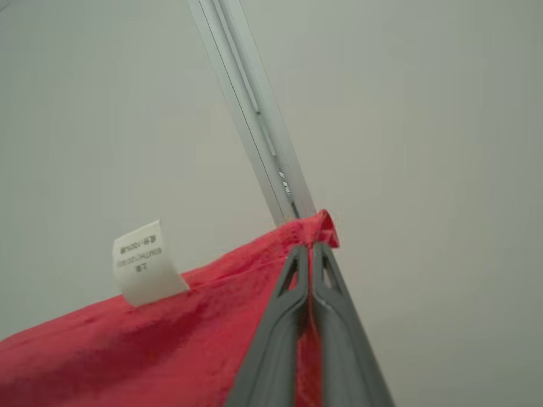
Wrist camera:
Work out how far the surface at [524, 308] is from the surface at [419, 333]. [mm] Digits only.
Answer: 160
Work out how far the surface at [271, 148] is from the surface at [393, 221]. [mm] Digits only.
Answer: 212
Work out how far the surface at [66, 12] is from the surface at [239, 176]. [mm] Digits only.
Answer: 379
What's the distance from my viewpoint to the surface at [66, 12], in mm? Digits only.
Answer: 501
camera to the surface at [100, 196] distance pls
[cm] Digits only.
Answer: 52.4
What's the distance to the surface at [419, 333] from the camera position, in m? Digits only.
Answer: 0.412
